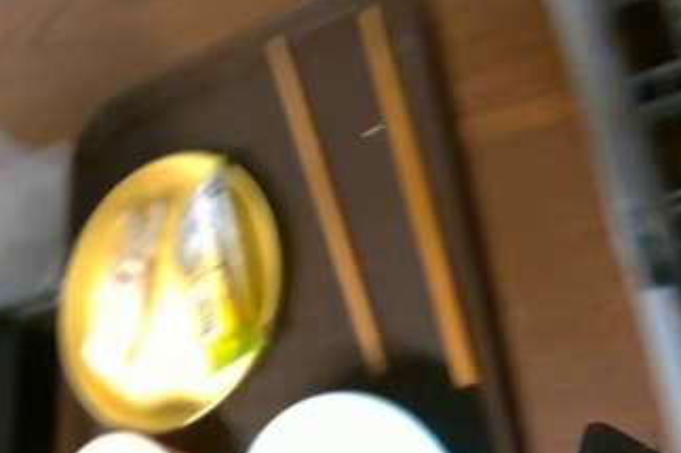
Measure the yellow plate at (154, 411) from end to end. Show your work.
Real span ≈ 18.4 cm
Endpoints: (158, 430), (185, 153)
Span in pixels = √((185 − 158)² + (430 − 153)²) = 278 px
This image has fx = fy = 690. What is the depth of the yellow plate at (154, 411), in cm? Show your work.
Depth = focal length × real span / span in pixels = 690 × 18.4 / 278 = 45.7 cm
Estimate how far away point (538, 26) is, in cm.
36.8
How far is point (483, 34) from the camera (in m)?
0.385
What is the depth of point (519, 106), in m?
0.363
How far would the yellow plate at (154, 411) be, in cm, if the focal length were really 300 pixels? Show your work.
Depth = focal length × real span / span in pixels = 300 × 18.4 / 278 = 19.9 cm
